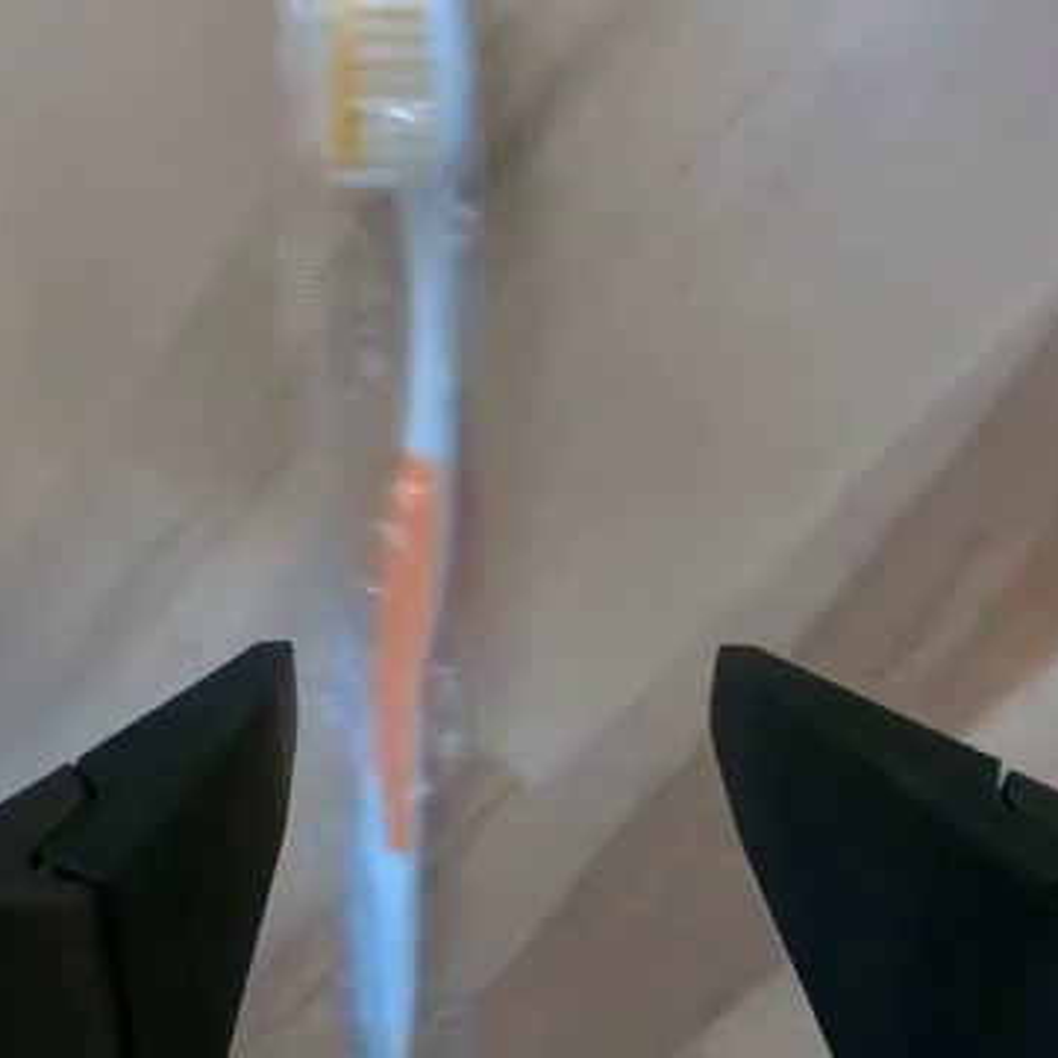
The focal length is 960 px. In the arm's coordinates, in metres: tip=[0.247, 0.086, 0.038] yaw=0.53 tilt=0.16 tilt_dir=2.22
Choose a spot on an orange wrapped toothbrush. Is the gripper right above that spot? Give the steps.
Orange wrapped toothbrush: pixel (401, 559)
Going straight down, the gripper lands at: (492, 616)
Gap right in the picture ≈ -0.015 m
Gap up in the picture ≈ 0.009 m
Picture right, in the arm's axes = (cos(yaw), sin(yaw)) = (cos(0.53), sin(0.53)) = (0.863, 0.506)
Picture up, in the arm's axes = (-sin(yaw), cos(yaw)) = (-0.506, 0.863)
Move = gap right × picture right + gap up × picture up = -0.015 × (0.863, 0.506) + 0.009 × (-0.506, 0.863) = (-0.017, 0.000) m
Target = tip + move = (0.247, 0.086) + (-0.017, 0.000) = (0.230, 0.086) m
Distance to move = √((-0.017)² + 0.000²) = 0.017 m
Lined up (within 0.02 m)? 0.017 < 0.02, so yes
